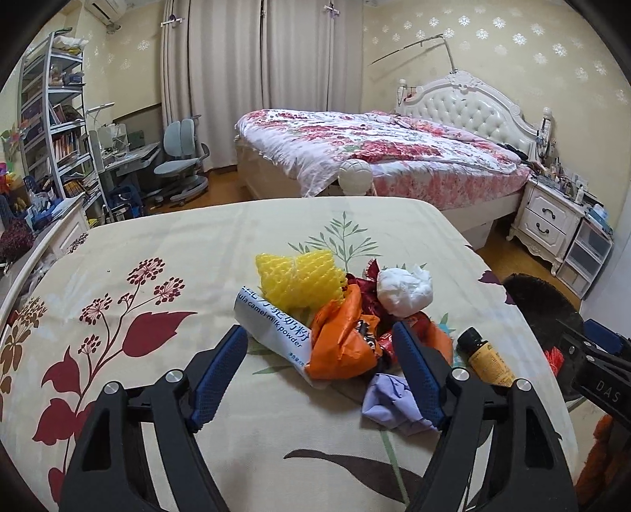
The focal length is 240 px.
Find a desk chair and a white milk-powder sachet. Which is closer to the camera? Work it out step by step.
Desk chair: at (182, 166), depth ~ 181.3 cm
White milk-powder sachet: at (272, 327), depth ~ 16.3 cm
Compare the depths: 16.3 < 181.3
Closer: white milk-powder sachet
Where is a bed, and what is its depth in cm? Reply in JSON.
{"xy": [391, 159], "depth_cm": 69.7}
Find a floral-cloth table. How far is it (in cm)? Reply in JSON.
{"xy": [158, 256], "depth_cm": 27.6}
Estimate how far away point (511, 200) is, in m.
1.220
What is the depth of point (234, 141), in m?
2.415
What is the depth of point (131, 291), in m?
0.223
